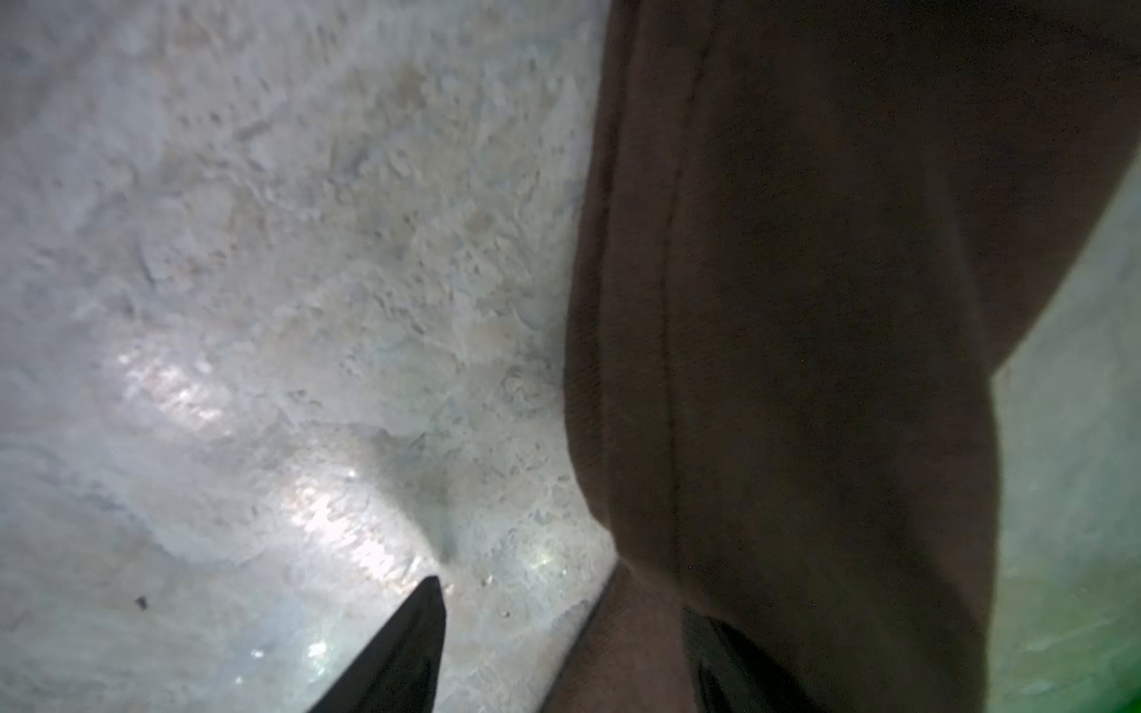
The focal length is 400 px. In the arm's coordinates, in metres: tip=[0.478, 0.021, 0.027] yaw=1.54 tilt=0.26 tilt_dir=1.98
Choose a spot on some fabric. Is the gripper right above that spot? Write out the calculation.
Fabric: at (782, 122)
Spot straight below the gripper: (545, 548)
Error right in the picture ≈ 0.049 m
Error up in the picture ≈ 0.096 m
Picture right, in the arm's axes = (cos(yaw), sin(yaw)) = (cos(1.54), sin(1.54)) = (0.031, 1.000)
Picture up, in the arm's axes = (-sin(yaw), cos(yaw)) = (-1.000, 0.031)
Move = error right × picture right + error up × picture up = 0.049 × (0.031, 1.000) + 0.096 × (-1.000, 0.031) = (-0.094, 0.052) m
Goal = tip + move = (0.478, 0.021) + (-0.094, 0.052) = (0.384, 0.073) m
Distance to move = √((-0.094)² + 0.052²) = 0.107 m
Lined up (within 0.02 m)? 0.107 ≥ 0.02, so no
